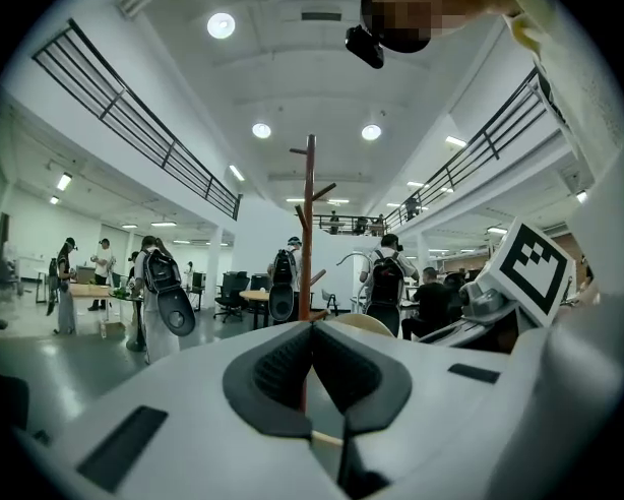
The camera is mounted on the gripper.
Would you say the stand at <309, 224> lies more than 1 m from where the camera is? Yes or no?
No.
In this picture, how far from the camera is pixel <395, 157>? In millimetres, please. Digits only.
4415
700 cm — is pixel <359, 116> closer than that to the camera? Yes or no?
Yes.
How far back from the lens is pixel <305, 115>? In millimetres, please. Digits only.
3414
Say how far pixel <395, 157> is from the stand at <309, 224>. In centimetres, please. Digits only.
579.2
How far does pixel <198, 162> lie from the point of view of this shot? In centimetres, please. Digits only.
315.4
